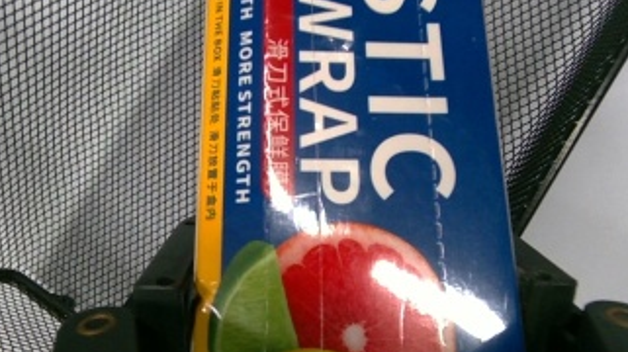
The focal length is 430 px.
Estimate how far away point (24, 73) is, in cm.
22.0
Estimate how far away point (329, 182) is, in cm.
7.9
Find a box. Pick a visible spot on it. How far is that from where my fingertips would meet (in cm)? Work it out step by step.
Where the fingertips would meet: pixel (331, 241), depth ≈ 11.2 cm
Box: pixel (358, 349), depth ≈ 7.2 cm
Forward = object depth - fingertip depth = 7.2 - 11.2 = -4.0 cm
Right of the fingertips ≈ 0.1 cm
Down from the fingertips ≈ 1.5 cm
Total distance = √(forward² + right² + down²) = √((-4.0)² + 0.1² + 1.5²) = 4.3 cm
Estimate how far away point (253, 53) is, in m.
0.085
